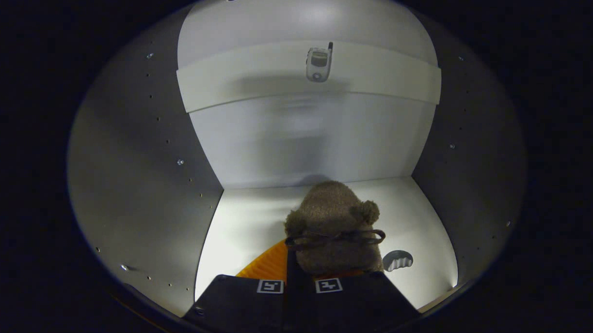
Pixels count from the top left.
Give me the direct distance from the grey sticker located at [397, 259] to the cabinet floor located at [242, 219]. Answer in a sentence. The direct distance between the grey sticker located at [397, 259] and the cabinet floor located at [242, 219] works out to 22.1 centimeters.
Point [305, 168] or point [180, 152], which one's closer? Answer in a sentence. Measured from the camera, the closer of point [180, 152] and point [305, 168] is point [180, 152].
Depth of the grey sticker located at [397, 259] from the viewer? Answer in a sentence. Looking through the camera, the grey sticker located at [397, 259] is about 13.0 centimeters away.
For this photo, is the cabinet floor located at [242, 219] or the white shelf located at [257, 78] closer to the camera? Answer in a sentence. Between the cabinet floor located at [242, 219] and the white shelf located at [257, 78], the one that comes first in depth is the white shelf.
